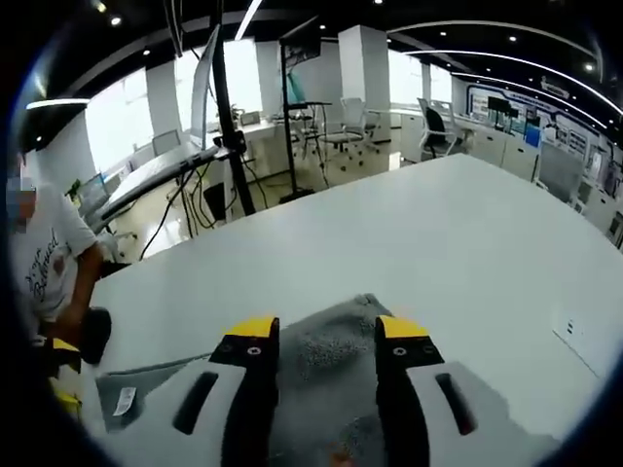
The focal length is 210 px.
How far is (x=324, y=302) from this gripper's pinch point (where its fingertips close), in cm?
7.3

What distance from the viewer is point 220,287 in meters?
0.217

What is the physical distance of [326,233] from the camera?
0.958ft

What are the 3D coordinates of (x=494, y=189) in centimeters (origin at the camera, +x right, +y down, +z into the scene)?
(44.1, -9.7, 38.3)

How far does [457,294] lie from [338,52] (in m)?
5.149

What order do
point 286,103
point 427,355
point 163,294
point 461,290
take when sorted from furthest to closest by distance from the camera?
1. point 286,103
2. point 163,294
3. point 461,290
4. point 427,355

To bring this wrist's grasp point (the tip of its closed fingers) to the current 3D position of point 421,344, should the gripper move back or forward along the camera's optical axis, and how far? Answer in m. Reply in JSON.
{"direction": "back", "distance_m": 0.051}

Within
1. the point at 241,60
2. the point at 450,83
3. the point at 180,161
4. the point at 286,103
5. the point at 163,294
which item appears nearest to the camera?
the point at 163,294

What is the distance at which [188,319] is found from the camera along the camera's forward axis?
0.581ft

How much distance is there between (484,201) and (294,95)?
1410 mm

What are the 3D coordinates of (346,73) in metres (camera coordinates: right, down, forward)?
(0.485, -3.112, 3.285)

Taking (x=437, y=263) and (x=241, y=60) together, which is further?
(x=241, y=60)

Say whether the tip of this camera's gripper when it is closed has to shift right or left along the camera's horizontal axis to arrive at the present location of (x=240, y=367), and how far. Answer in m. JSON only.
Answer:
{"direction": "left", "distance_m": 0.042}

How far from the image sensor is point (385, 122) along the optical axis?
3.295 metres

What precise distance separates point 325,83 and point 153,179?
4.525 meters

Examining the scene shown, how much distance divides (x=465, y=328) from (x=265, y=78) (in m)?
4.729

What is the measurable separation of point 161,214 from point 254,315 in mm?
2939

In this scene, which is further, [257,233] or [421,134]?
[421,134]

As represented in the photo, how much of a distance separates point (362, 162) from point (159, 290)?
296.3 cm

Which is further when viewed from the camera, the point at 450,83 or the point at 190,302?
the point at 450,83

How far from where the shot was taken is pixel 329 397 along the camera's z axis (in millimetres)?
116

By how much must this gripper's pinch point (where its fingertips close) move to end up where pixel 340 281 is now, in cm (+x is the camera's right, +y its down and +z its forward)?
(0.8, 0.4, 8.9)

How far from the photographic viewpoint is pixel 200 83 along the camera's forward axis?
0.293 meters

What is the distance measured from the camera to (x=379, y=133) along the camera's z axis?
3.378 metres

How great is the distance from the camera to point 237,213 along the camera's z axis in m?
1.830

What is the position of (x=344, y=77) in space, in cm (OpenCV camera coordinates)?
(45.2, -307.0, 337.5)

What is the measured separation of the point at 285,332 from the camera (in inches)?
6.64
